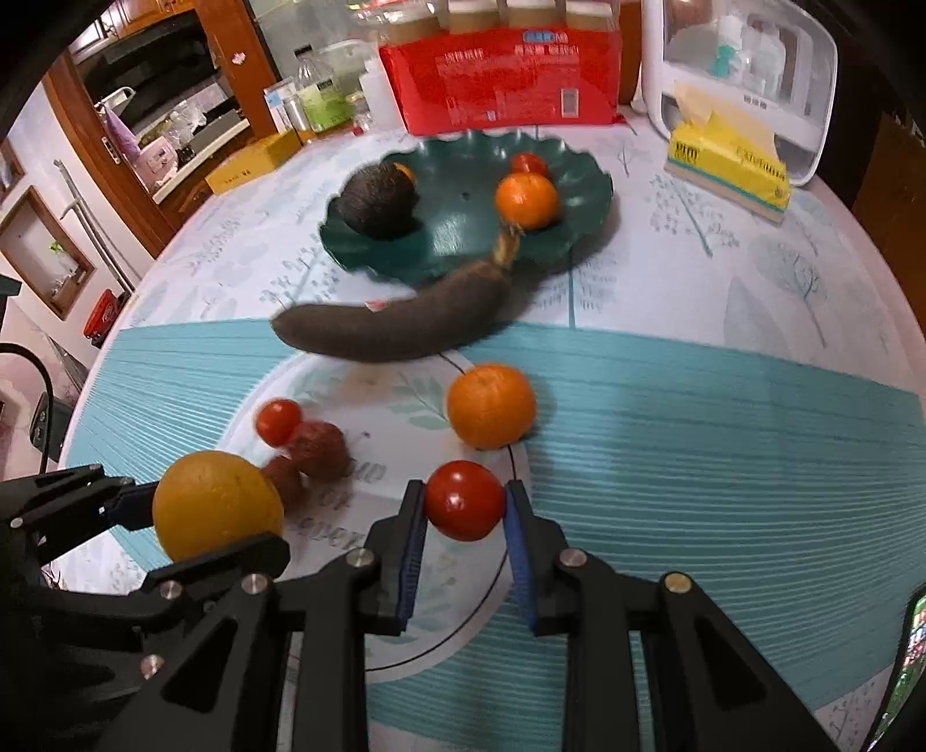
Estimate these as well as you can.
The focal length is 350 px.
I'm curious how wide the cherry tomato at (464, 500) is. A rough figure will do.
~26 millimeters
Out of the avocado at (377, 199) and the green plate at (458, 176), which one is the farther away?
The green plate
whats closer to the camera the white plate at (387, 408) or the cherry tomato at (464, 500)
The cherry tomato
